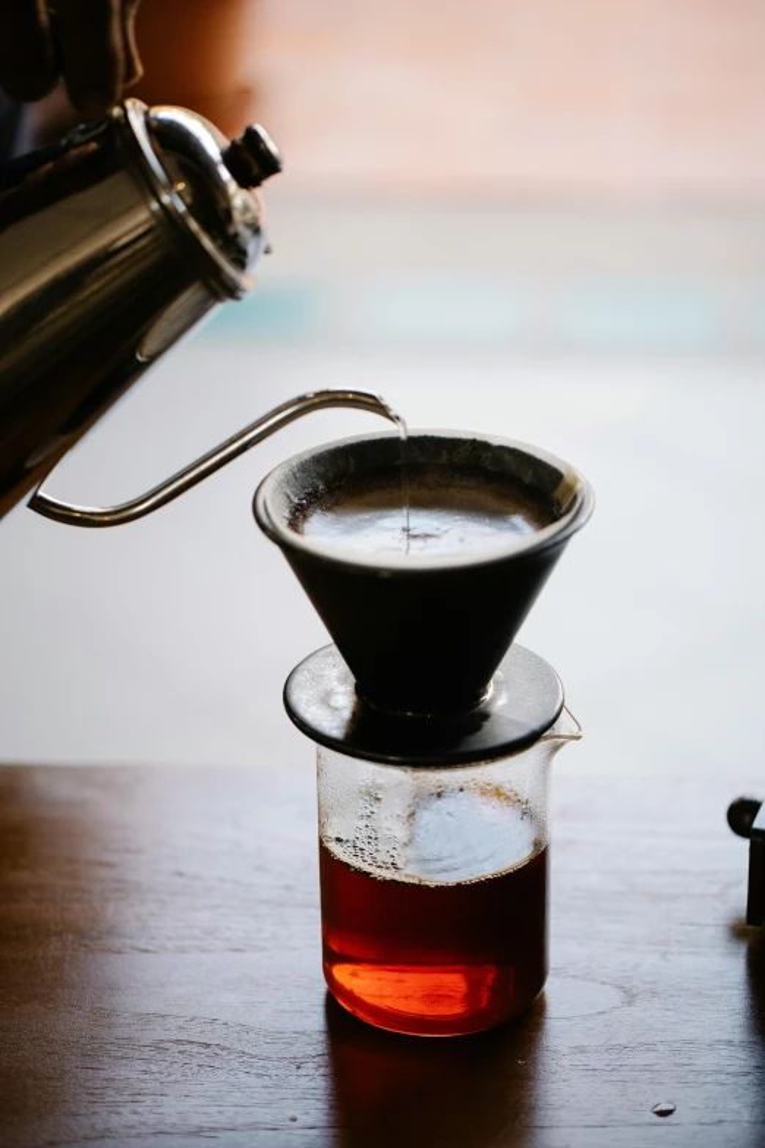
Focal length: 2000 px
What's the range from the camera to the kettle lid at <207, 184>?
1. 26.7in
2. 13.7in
1
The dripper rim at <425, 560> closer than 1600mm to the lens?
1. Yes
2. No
1
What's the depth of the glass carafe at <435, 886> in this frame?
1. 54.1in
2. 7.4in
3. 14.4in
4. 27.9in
4
